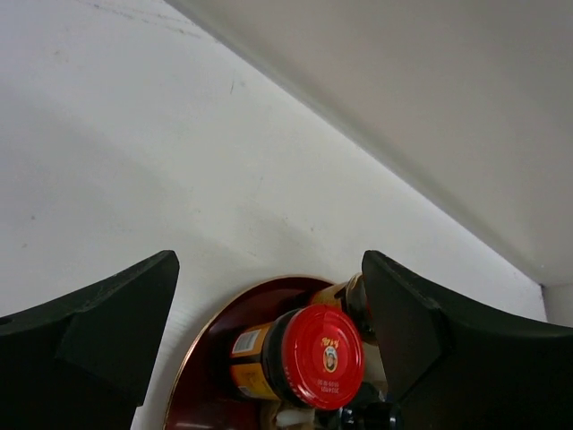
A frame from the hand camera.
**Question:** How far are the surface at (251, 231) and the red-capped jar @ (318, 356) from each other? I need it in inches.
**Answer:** 7.9 inches

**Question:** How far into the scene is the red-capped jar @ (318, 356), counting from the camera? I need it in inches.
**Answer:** 8.8 inches

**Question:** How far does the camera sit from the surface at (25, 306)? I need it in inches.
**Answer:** 10.3 inches

